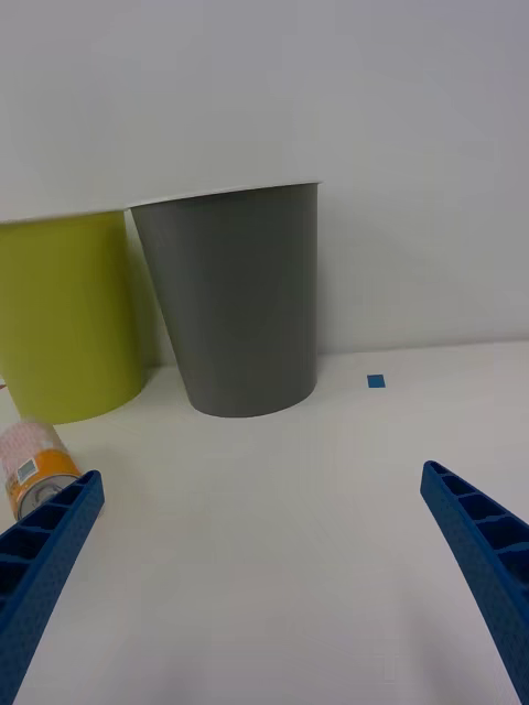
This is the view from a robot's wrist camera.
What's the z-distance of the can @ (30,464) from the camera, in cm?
32
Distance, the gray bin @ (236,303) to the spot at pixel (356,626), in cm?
28
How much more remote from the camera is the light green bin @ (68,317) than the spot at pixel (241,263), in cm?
7
